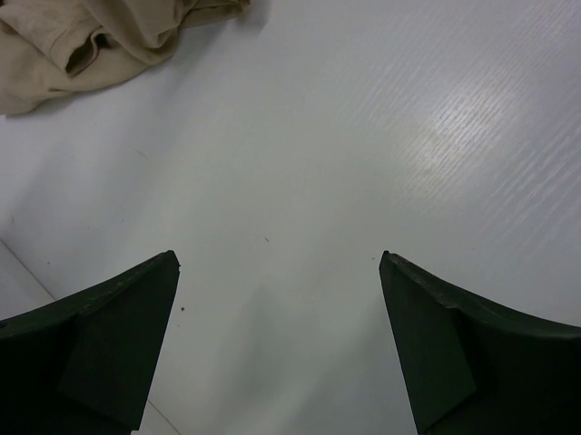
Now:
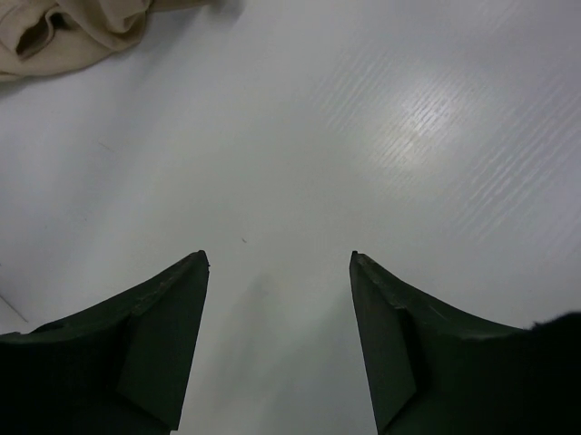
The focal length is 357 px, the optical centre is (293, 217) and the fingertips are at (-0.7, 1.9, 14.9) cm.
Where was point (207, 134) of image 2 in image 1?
[232, 139]
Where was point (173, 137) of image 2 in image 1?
[201, 143]
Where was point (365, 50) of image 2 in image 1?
[383, 52]
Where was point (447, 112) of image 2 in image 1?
[466, 110]
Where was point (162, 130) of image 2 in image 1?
[192, 136]
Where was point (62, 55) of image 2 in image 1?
[104, 71]
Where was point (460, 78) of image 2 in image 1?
[479, 74]
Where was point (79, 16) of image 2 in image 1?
[119, 35]
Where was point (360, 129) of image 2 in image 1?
[380, 129]
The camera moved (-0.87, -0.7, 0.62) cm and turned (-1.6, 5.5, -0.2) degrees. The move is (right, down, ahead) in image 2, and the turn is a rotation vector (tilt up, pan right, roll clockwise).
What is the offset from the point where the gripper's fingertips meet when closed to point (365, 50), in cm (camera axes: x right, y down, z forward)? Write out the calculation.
In image 1: (383, 52)
Lens distortion: small
Without the rotation = (383, 52) rotated by (1.6, -5.5, 0.2) degrees = (349, 43)
Parallax in x = 349 - 365 = -16 px
Pixels from centre = 349 - 293 = 56 px
Depth = (focal length · move right - pixels from centre · move ahead) / parallax = (357 · (-0.87) - 56 · 0.62) / (-16) = (-310.59 - 34.72) / (-16) = -345.31 / (-16) = 21.6 cm
Right of the camera ≈ 4.4 cm
Down from the camera ≈ -10.3 cm
From the fingertips = (right, down, depth) - fingertips = (4.4, -10.3, 21.6) - (-0.7, 1.9, 14.9) = (5.1, -12.2, 6.7) cm
Between the fingers? no
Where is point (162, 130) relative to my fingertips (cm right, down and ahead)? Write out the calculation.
In image 1: (192, 136)
Lens distortion: small
Without the rotation = (192, 136) rotated by (1.6, -5.5, 0.2) degrees = (153, 122)
Parallax in x = 153 - 162 = -9 px, too small to triangulate
Depth ≈ 25.9 cm
Right of the camera = (x - centre x) · depth / focal length = (162 - 293) · 25.9 / 357 = -9.5 cm
Down from the camera = (y - centre y) · depth / focal length = (130 - 217) · 25.9 / 357 = -6.3 cm
From the fingertips = (right, down, depth) - fingertips = (-9.5, -6.3, 25.9) - (-0.7, 1.9, 14.9) = (-8.8, -8.2, 11.0) cm
Between the fingers? no
